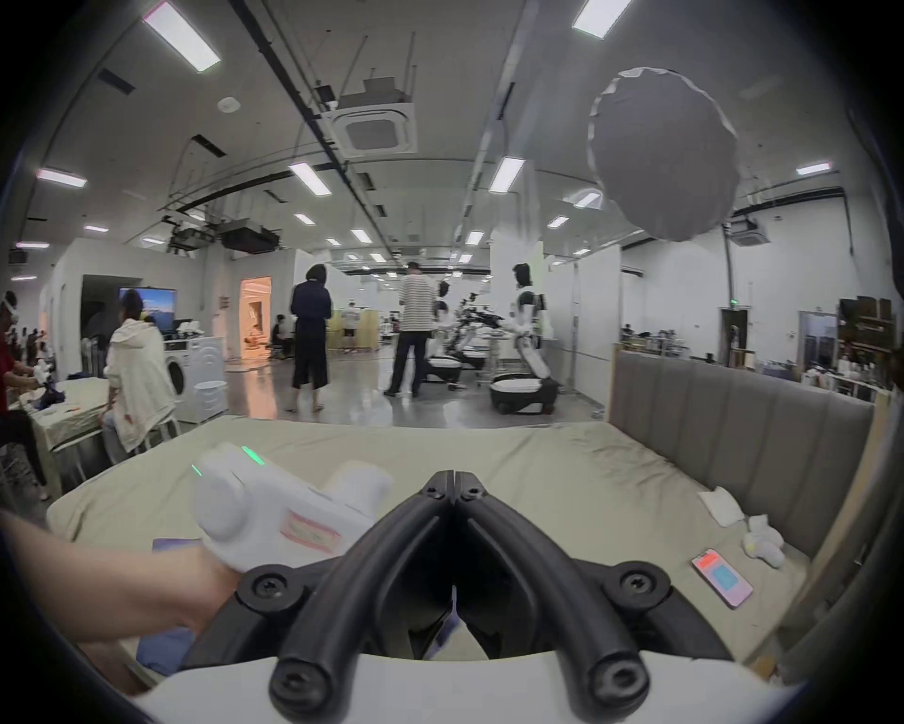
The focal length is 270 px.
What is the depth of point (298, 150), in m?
3.61
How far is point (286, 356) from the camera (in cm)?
628.9
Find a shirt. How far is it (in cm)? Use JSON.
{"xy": [419, 292], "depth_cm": 306.9}
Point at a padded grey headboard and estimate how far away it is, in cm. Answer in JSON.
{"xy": [685, 406], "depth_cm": 64.7}
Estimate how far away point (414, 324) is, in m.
3.10
